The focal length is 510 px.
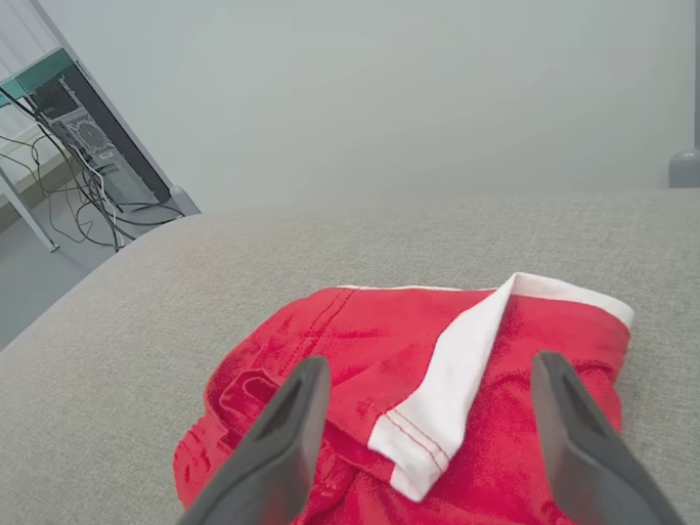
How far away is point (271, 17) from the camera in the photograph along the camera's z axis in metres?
0.700

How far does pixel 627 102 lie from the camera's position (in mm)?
522

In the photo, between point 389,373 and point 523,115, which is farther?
point 523,115

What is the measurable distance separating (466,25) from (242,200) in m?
0.537

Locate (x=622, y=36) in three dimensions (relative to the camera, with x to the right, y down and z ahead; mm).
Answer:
(269, -224, 491)

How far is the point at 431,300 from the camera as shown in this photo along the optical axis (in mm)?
220

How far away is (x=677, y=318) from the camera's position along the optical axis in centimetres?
20.3

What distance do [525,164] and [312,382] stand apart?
0.597 m

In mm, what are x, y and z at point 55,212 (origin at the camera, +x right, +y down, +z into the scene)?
(-999, -163, 1917)

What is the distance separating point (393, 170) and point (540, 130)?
22.8 centimetres

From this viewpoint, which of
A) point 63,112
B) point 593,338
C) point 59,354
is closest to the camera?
point 593,338

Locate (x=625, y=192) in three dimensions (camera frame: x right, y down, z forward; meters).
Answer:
(0.176, -0.046, 0.309)

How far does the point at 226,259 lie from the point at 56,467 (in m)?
0.209

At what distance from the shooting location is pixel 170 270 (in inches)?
20.13

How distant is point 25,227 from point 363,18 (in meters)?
1.788

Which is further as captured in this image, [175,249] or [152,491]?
[175,249]

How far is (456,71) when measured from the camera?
0.611 metres

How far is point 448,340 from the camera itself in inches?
7.51

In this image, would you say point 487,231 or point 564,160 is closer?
point 487,231

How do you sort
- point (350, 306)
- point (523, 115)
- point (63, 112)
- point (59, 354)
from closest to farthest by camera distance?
point (350, 306), point (59, 354), point (523, 115), point (63, 112)

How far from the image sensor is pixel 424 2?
0.585 metres

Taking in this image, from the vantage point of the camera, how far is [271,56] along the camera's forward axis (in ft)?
2.429

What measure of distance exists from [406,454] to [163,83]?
84.7 centimetres
